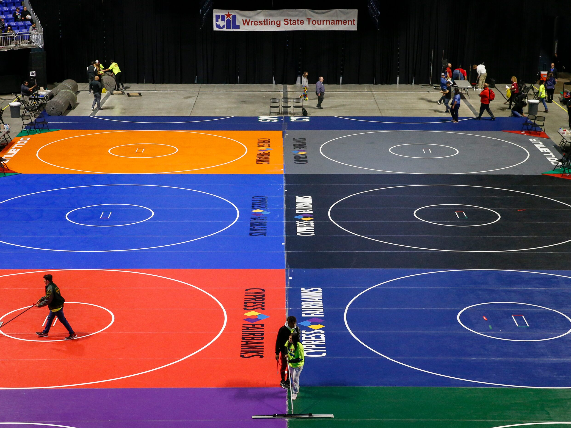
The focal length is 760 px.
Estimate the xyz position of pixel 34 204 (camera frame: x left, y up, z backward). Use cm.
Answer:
(942, 35, -2884)

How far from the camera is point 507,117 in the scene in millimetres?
42796

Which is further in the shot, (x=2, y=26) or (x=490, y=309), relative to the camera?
(x=2, y=26)

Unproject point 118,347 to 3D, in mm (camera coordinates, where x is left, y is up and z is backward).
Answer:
(4110, -3296, -18846)

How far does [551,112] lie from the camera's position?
43.4 meters

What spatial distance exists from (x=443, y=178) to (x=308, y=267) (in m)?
10.8

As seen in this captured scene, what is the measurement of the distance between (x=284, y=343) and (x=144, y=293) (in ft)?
22.1

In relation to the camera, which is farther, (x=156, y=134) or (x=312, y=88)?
(x=312, y=88)

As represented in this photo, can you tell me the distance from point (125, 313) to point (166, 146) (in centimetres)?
1762

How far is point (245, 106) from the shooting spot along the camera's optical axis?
1801 inches

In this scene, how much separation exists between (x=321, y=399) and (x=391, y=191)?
585 inches

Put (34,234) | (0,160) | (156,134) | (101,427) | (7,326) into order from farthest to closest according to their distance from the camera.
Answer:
1. (156,134)
2. (0,160)
3. (34,234)
4. (7,326)
5. (101,427)

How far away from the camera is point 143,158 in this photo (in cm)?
3489

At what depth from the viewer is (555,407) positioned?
16452mm

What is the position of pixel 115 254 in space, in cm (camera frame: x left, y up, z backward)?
(541, -130, -2433)

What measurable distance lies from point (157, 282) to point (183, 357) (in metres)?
4.39

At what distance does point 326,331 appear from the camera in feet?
64.5

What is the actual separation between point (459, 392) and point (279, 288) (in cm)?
668

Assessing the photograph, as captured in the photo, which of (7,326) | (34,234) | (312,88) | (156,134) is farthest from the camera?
(312,88)

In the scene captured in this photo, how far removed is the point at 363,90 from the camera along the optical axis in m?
50.2

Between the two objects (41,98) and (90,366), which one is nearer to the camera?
(90,366)

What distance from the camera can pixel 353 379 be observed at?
17578 millimetres

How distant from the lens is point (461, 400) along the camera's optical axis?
16.7m
